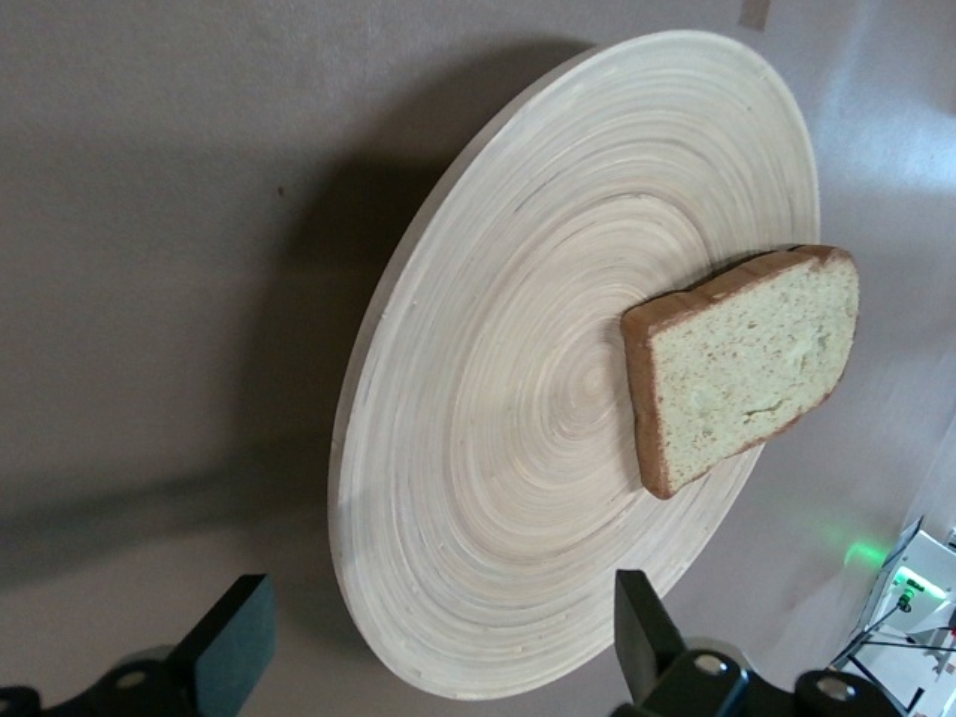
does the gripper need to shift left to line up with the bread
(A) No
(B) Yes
A
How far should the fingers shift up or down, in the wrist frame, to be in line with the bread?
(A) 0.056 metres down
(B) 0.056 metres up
B
